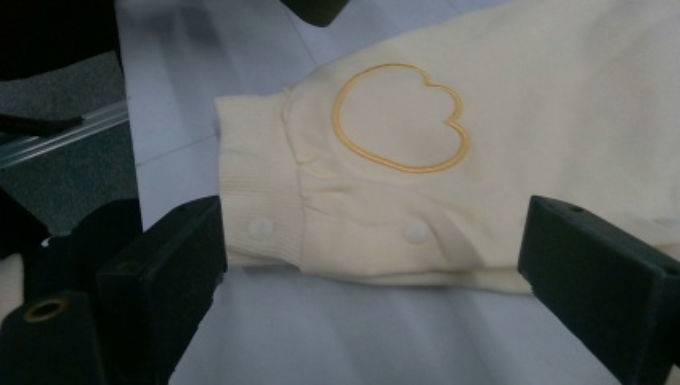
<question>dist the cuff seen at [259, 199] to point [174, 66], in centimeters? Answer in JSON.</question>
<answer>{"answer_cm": 12.9}</answer>
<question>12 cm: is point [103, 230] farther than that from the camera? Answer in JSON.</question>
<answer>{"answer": true}</answer>
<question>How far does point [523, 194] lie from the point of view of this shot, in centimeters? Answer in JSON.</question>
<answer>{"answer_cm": 13.4}</answer>
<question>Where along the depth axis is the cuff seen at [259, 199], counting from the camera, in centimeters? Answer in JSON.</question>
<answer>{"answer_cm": 13.0}</answer>
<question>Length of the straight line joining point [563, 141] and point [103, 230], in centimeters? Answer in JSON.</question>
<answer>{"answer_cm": 29.1}</answer>
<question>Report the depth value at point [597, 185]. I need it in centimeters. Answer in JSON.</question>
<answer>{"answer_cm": 13.2}</answer>
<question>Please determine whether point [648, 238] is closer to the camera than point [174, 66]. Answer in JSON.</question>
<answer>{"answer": true}</answer>
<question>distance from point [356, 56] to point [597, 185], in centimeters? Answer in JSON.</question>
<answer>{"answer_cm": 11.7}</answer>
